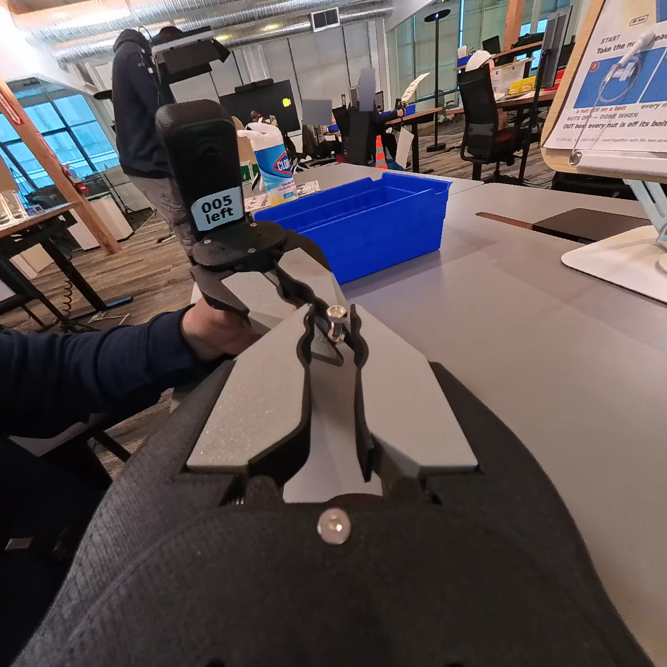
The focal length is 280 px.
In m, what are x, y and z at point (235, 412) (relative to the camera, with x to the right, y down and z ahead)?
(-0.027, 0.022, 0.076)

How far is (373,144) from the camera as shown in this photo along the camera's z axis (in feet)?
9.404

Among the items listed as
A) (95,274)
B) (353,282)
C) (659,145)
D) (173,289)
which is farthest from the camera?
(95,274)

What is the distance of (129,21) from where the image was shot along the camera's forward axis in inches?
161.61

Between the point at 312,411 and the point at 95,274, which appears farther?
the point at 95,274

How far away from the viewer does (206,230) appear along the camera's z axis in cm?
22.5

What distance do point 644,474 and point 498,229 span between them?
426mm

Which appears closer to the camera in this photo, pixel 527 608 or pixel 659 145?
pixel 527 608

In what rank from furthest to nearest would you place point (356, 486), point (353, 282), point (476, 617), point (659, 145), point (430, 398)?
point (353, 282), point (659, 145), point (356, 486), point (430, 398), point (476, 617)

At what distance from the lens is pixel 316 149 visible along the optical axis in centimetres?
498.1

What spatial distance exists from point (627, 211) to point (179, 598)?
67.1cm

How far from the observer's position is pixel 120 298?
112.74 inches

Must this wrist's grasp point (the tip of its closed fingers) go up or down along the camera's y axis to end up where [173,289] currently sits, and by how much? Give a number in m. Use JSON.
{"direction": "up", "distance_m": 0.411}

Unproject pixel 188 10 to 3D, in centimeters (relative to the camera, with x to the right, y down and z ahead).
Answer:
(-218.6, -488.4, 422.8)

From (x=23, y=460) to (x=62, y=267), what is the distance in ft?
9.776

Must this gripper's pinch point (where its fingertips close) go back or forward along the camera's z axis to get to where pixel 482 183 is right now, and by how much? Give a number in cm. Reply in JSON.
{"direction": "forward", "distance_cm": 56.1}

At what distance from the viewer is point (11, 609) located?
204 mm

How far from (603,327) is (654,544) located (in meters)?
0.193

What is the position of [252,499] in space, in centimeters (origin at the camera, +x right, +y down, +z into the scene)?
(-1.6, 3.4, 5.6)

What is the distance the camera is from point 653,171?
9.16 inches

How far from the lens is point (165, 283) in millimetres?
2918

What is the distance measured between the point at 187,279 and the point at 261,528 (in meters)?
3.266

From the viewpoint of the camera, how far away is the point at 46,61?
4273 mm

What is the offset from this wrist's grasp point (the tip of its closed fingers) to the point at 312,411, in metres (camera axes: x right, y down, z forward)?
(-0.019, 0.089, 0.114)

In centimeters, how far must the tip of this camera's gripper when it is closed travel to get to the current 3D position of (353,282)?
30.7

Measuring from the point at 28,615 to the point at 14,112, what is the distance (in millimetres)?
5357
